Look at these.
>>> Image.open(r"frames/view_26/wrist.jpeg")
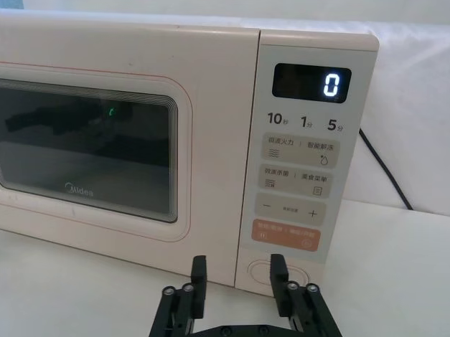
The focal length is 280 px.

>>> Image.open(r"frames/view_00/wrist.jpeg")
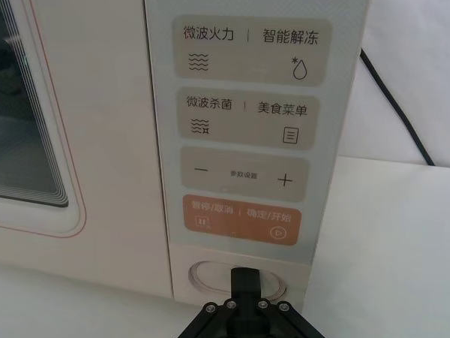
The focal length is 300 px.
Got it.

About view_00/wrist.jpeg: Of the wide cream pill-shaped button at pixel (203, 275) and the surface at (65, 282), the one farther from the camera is the surface at (65, 282).
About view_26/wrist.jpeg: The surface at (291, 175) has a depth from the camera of 23.1 cm.
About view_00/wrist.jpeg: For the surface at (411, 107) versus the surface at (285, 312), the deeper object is the surface at (411, 107).
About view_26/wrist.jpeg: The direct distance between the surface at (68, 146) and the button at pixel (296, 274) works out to 26.1 cm.
